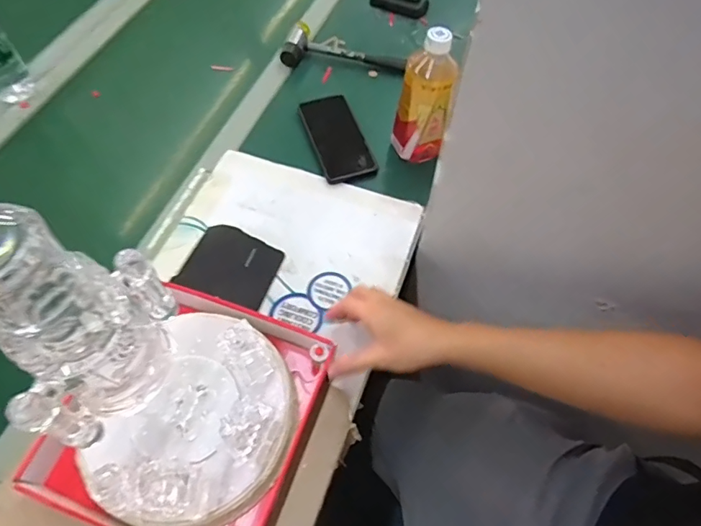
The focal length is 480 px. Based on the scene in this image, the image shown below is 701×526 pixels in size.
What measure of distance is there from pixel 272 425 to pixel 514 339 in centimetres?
24.3

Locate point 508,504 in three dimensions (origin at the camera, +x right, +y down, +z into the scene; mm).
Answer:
(148, 226, 449)

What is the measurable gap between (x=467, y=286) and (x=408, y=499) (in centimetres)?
35.0

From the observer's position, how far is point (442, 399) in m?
0.607

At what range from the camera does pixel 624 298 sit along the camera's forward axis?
61.4 centimetres

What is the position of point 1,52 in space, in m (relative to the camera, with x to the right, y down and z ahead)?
(-0.518, -0.311, 0.710)

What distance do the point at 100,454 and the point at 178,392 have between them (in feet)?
0.286

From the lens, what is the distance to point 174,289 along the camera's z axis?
1.799 ft

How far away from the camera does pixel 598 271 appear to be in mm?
619

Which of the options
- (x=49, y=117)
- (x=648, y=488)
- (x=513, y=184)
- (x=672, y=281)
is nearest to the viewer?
(x=648, y=488)

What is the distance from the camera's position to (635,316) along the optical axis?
61.7cm

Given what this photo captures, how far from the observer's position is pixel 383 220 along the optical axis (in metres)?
0.657

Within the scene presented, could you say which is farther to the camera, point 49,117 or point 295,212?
point 49,117

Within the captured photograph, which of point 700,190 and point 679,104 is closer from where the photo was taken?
point 679,104

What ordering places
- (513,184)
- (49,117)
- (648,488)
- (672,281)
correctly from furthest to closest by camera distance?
(49,117), (513,184), (672,281), (648,488)

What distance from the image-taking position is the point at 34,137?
0.727 m

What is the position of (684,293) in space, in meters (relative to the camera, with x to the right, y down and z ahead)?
(0.386, 0.035, 0.554)

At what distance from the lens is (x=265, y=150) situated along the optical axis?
724 mm

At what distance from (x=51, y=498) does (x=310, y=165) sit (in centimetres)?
49.5

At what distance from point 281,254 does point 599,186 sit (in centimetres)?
39.3

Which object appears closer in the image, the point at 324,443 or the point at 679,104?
the point at 679,104

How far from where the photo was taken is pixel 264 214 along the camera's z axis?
66.2cm

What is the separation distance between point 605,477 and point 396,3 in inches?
32.03
